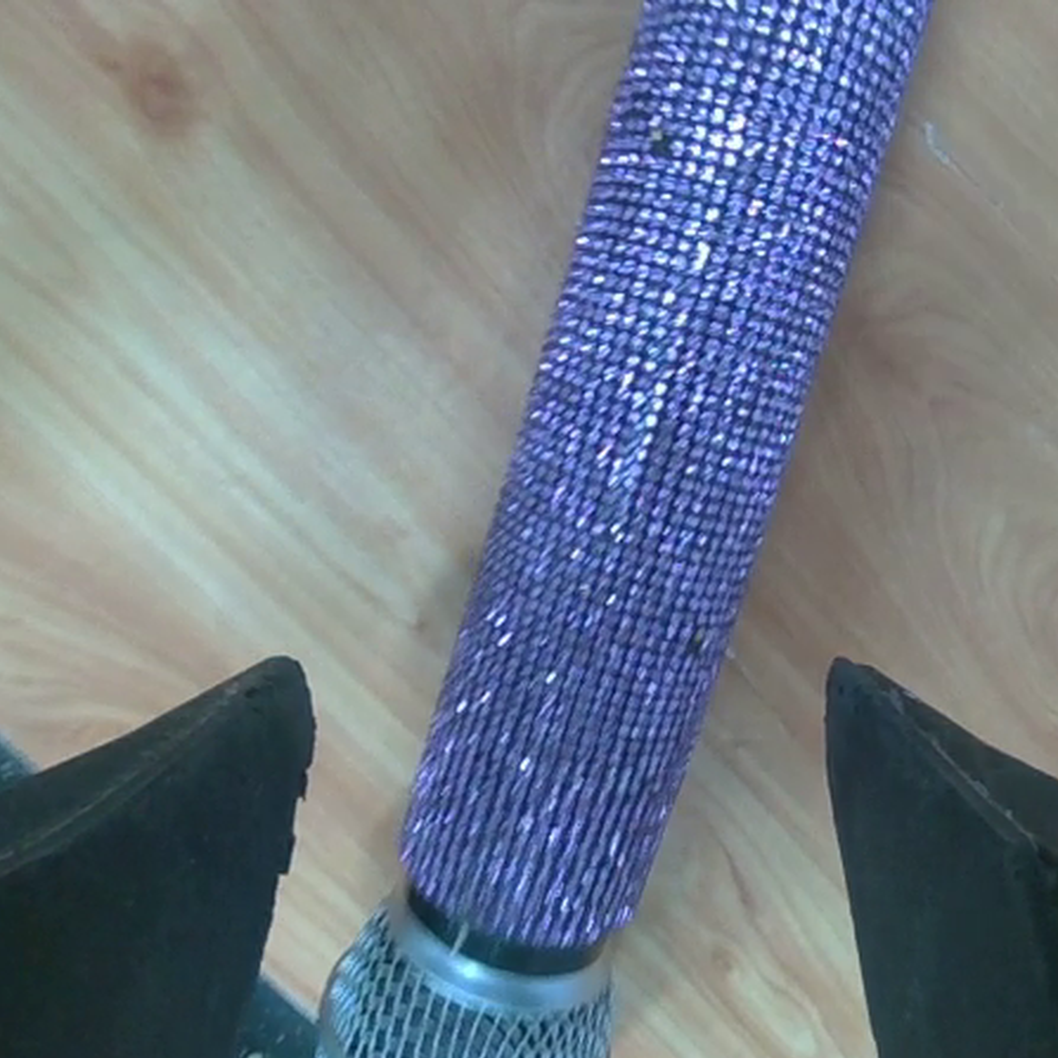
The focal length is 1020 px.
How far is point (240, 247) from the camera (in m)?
0.172
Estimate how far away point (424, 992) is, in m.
0.156
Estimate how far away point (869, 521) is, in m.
0.174
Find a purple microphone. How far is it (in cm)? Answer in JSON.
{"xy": [763, 84], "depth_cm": 12.7}
